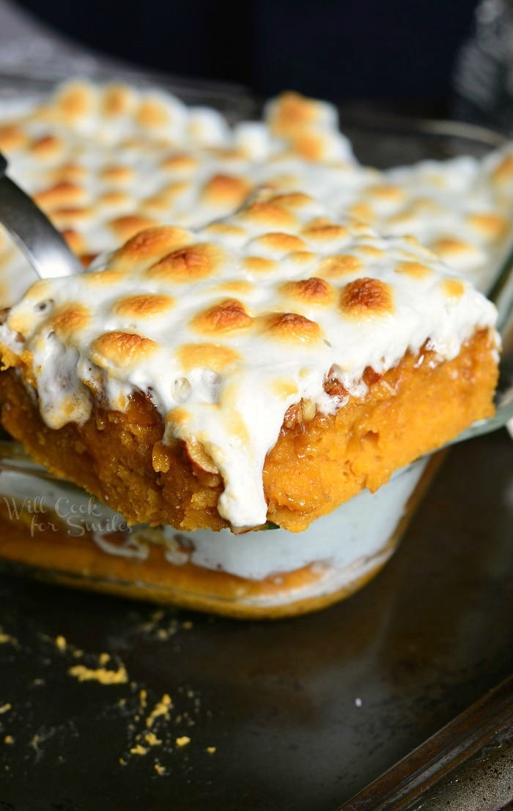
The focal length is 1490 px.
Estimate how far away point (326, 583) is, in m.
0.384
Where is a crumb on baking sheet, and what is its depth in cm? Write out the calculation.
Pixel: (99, 674)
Opposite edges: (68, 672), (127, 677)
Span in pixels = √((127 − 68)² + (677 − 672)²) = 59 px
True span ≈ 1.5 cm
Distance from the camera = focal length × true span / span in pixels = 1490 × 1.5 / 59 = 37.9 cm
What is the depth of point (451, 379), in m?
0.372
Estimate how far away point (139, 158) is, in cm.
49.2
